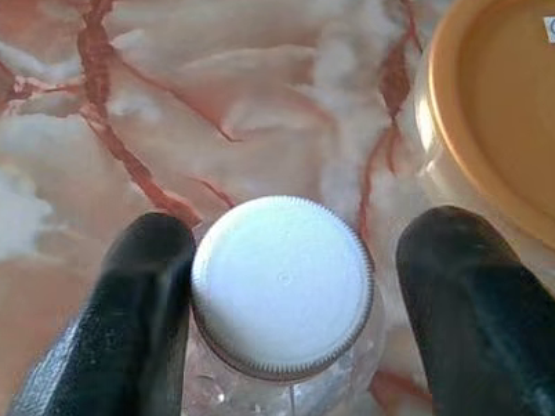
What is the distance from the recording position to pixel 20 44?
26.2 centimetres

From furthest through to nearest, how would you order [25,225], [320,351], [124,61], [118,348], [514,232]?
1. [124,61]
2. [25,225]
3. [514,232]
4. [320,351]
5. [118,348]

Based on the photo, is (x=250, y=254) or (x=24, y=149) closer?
(x=250, y=254)

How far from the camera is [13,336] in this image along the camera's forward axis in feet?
0.699

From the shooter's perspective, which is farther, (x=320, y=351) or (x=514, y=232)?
(x=514, y=232)

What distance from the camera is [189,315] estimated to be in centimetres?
9.7

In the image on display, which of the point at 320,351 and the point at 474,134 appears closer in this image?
the point at 320,351

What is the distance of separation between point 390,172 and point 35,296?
6.33 inches

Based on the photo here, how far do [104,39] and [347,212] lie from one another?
14.4 cm

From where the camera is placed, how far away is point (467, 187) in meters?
0.191

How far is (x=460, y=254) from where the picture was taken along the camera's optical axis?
94mm

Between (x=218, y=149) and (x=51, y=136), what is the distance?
75 mm

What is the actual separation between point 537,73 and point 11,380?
9.17 inches

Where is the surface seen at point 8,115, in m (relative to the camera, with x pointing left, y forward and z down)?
(0.122, 0.248, -0.042)

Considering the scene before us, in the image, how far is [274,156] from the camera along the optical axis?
0.252 meters

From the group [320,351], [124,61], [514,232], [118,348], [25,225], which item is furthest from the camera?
[124,61]

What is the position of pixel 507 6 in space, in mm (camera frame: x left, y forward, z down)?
(-91, 221, -80)

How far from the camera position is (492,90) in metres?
0.208

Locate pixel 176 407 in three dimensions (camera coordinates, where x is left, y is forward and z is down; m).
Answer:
(0.016, 0.087, 0.032)

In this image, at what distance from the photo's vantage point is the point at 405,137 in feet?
0.857

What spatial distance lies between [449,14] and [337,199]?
8.7 centimetres

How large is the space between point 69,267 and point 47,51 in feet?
0.356

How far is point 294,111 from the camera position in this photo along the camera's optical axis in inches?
10.28
